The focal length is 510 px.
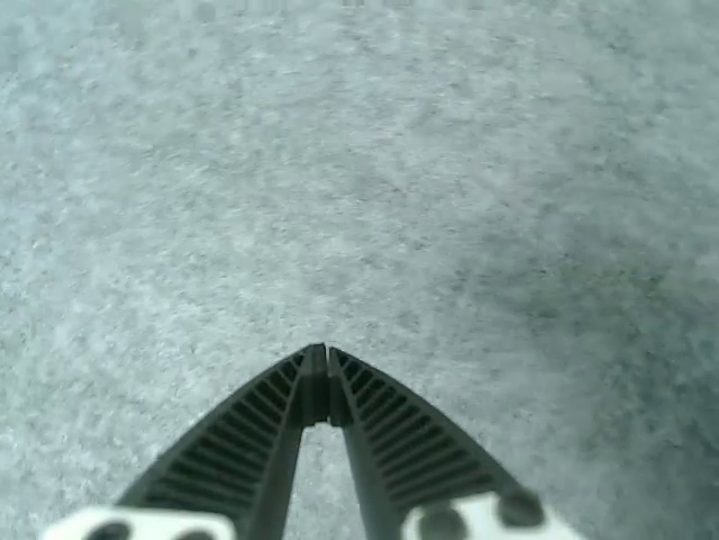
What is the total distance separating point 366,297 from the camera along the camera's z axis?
0.236 m

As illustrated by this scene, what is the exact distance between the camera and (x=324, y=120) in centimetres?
22.8

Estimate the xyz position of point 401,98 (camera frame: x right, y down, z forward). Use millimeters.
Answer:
(23, -74, 227)

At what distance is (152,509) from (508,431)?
20.0 cm

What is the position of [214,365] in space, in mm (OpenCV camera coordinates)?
(-64, 46, 240)

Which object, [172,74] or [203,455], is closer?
[203,455]

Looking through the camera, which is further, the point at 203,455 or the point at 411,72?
the point at 411,72

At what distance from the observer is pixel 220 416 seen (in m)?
0.101

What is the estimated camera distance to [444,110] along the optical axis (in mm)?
227

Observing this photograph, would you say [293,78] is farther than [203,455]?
Yes

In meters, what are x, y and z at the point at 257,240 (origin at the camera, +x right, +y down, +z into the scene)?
(-0.042, -0.012, 0.233)

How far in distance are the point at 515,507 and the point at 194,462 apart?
0.053 m

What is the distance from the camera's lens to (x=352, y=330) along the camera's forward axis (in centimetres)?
23.8

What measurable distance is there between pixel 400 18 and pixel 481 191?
0.274 feet

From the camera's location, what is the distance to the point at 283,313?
0.237 meters

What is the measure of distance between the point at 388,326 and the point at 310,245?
52 mm

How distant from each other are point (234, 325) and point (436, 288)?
0.095 meters

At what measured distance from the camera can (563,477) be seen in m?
0.245

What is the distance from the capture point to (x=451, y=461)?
8.8 centimetres

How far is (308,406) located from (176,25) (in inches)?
7.28

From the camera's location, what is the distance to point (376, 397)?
0.356 feet
